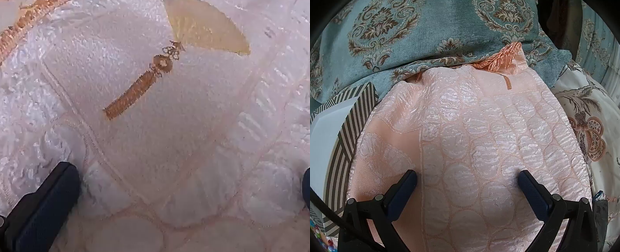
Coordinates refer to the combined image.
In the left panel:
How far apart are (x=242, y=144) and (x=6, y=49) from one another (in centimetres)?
15.2

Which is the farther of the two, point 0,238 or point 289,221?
point 289,221

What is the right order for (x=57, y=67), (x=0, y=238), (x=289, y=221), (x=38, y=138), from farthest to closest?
(x=57, y=67) > (x=38, y=138) > (x=289, y=221) > (x=0, y=238)

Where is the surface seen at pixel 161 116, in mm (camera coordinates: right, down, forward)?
(3, -4, 125)

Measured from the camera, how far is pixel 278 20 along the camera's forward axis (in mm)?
157

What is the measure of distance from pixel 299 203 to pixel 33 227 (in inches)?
3.82

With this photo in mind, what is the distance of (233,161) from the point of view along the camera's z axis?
0.109 m

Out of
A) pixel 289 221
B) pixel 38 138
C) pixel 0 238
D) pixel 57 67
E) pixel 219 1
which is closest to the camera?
pixel 0 238

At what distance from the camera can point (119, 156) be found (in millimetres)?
114

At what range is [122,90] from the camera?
13.3cm

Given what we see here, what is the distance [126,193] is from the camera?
10.5cm

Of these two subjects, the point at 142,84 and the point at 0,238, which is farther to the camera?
the point at 142,84

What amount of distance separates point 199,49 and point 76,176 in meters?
0.094

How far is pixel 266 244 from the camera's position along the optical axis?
8.9 centimetres

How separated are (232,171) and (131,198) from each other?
4.2cm

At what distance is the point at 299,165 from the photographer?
100 mm

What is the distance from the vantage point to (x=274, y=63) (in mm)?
138

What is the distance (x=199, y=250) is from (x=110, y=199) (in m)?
0.039

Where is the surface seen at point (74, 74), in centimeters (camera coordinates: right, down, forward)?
(-4.3, -2.6, 13.6)

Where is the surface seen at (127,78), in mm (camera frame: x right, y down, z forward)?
(-14, -24, 137)

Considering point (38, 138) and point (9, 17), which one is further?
point (9, 17)

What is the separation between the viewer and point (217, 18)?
0.159m

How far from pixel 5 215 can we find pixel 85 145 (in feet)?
0.157
